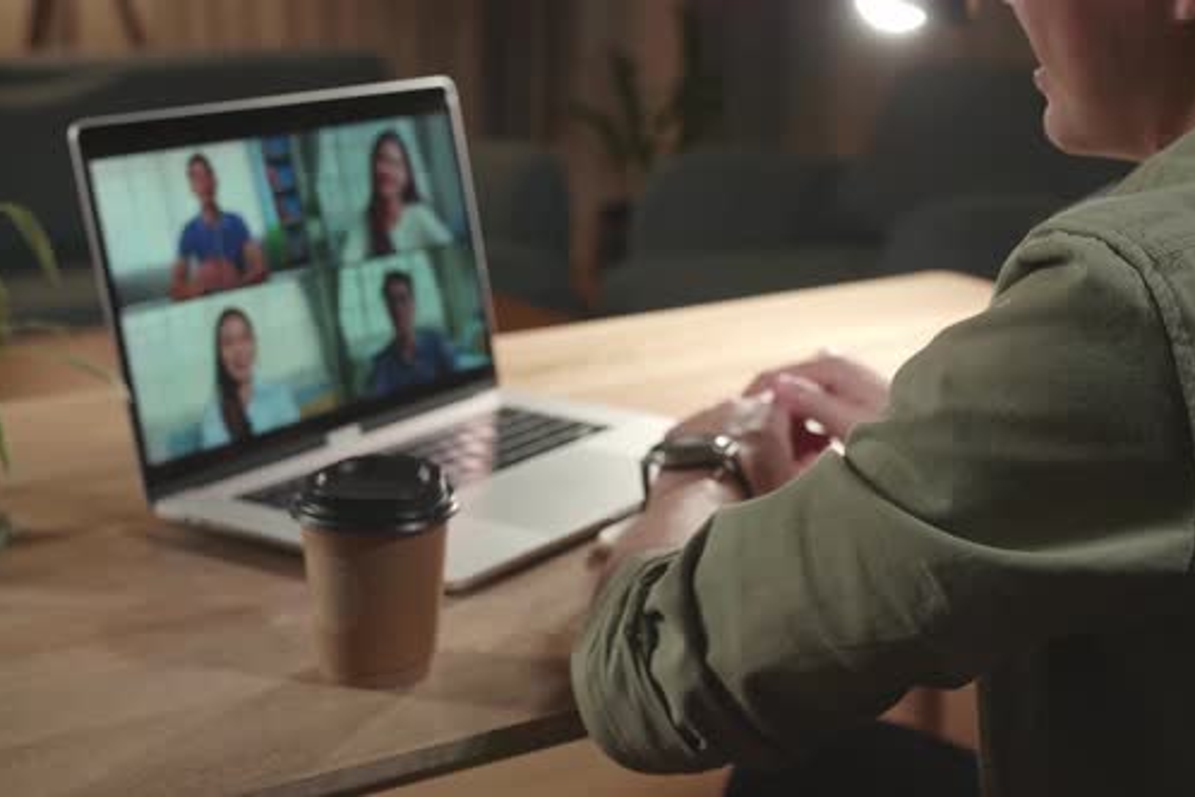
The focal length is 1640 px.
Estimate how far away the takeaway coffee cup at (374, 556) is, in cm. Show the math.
Endpoints: (374, 452), (374, 690)
Real span ≈ 13.5 cm
Span in the image = 690 - 452 = 238 px
Depth = focal length · real span / span in the image = 1640 · 13.5 / 238 = 93.0 cm
